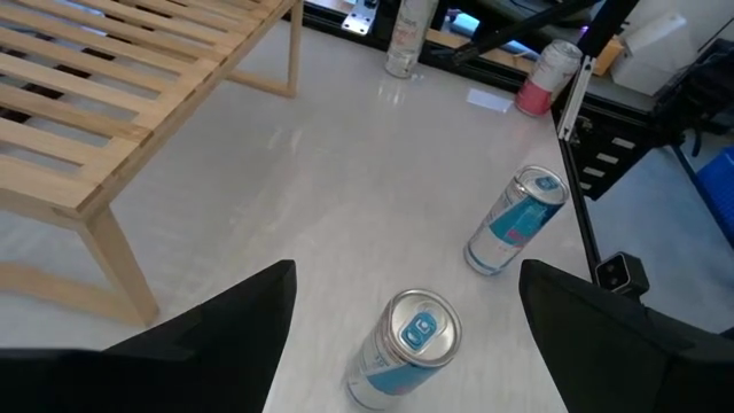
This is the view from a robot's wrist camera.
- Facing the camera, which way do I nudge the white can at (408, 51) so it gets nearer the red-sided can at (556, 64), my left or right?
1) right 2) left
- 2)
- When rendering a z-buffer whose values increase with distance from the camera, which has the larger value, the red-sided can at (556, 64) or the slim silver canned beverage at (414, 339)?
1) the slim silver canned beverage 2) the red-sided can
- 2)
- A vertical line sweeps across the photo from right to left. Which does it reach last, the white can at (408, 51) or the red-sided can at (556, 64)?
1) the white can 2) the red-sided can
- 1)
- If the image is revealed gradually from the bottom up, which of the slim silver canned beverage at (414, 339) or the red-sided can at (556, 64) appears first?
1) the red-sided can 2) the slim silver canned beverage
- 2)
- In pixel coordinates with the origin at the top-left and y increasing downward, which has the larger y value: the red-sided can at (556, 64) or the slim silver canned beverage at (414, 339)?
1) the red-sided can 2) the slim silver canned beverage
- 2)
